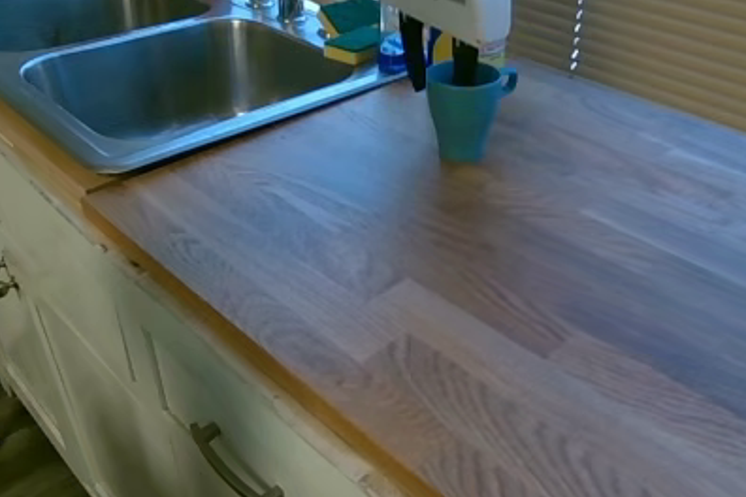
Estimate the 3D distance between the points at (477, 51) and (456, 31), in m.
0.037
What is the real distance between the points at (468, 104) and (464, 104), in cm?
0.6
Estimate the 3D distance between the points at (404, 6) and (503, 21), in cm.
14.3
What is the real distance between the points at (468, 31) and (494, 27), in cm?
2.9
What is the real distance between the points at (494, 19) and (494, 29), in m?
0.009
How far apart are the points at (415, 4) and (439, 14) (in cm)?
4.5
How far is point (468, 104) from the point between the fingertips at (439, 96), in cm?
5.0
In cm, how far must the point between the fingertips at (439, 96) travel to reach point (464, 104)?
5.0
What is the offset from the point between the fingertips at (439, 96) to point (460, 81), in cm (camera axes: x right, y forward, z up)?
2.0, -6.5, 0.7
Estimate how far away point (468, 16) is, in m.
0.725
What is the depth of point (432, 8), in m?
0.773
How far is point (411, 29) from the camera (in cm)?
83.7
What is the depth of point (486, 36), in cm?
71.8
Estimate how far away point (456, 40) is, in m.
0.769
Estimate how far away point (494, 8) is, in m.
0.709
